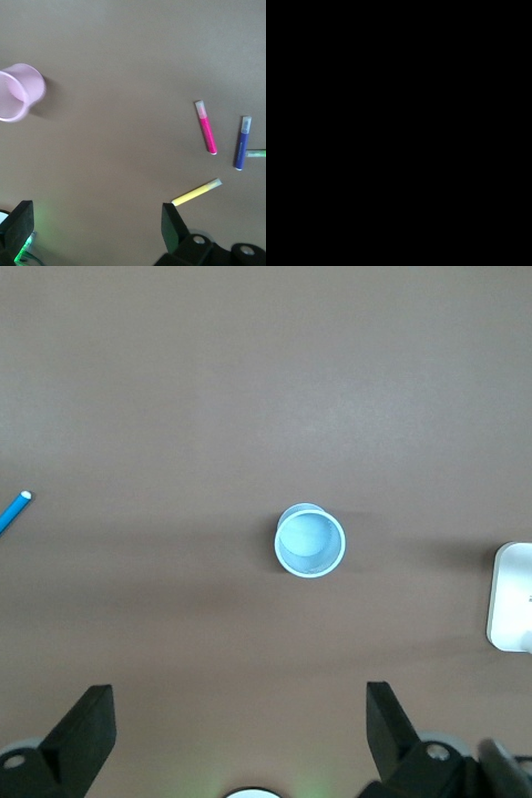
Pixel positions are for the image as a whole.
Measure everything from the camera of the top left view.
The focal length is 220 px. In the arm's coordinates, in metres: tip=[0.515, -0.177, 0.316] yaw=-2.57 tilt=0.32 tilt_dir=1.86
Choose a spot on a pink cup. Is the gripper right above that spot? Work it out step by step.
Pink cup: at (8, 93)
Spot straight below the gripper: (119, 104)
Gap right in the image ≈ -0.232 m
Gap up in the image ≈ 0.029 m
Image right, in the arm's axes = (cos(yaw), sin(yaw)) = (cos(-2.57), sin(-2.57)) = (-0.841, -0.541)
Image up, in the arm's axes = (-sin(yaw), cos(yaw)) = (0.541, -0.841)
Move = gap right × image right + gap up × image up = -0.232 × (-0.841, -0.541) + 0.029 × (0.541, -0.841) = (0.211, 0.101) m
New position = tip + move = (0.515, -0.177) + (0.211, 0.101) = (0.726, -0.076) m
Distance to move = √(0.211² + 0.101²) = 0.234 m
Lined up (within 0.02 m)? 0.234 ≥ 0.02, so no
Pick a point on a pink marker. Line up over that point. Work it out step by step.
Pink marker: at (206, 126)
Spot straight below the gripper: (119, 104)
Gap right in the image ≈ 0.183 m
Gap up in the image ≈ -0.046 m
Image right, in the arm's axes = (cos(yaw), sin(yaw)) = (cos(-2.57), sin(-2.57)) = (-0.841, -0.541)
Image up, in the arm's axes = (-sin(yaw), cos(yaw)) = (0.541, -0.841)
Move = gap right × image right + gap up × image up = 0.183 × (-0.841, -0.541) + (-0.046) × (0.541, -0.841) = (-0.179, -0.060) m
New position = tip + move = (0.515, -0.177) + (-0.179, -0.060) = (0.336, -0.237) m
Distance to move = √((-0.179)² + (-0.060)²) = 0.189 m
Lined up already (within 0.02 m)? 0.189 ≥ 0.02, so no
